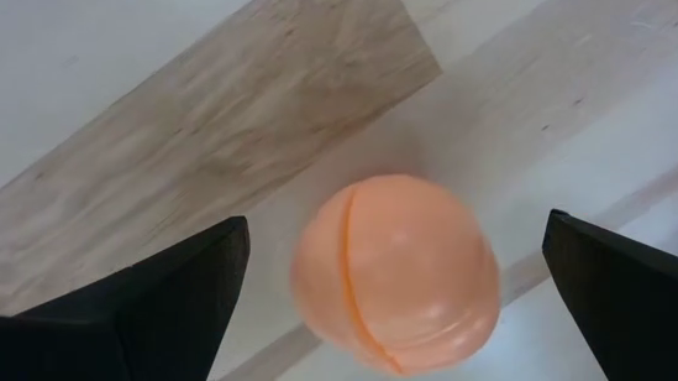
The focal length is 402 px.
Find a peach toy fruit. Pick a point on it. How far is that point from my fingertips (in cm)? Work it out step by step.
Where the fingertips would meet: pixel (394, 232), depth ~ 11.0 cm
Peach toy fruit: pixel (398, 269), depth ~ 8.9 cm
Ahead = object depth - fingertip depth = 8.9 - 11.0 = -2.1 cm
Right of the fingertips ~ -0.1 cm
Down from the fingertips ~ 0.5 cm
Straight-line distance = sqrt(ahead**2 + right**2 + down**2) = sqrt((-2.1)**2 + (-0.1)**2 + 0.5**2) = 2.2 cm
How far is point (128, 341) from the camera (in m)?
0.061
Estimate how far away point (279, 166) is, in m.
0.120
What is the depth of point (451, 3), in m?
0.112
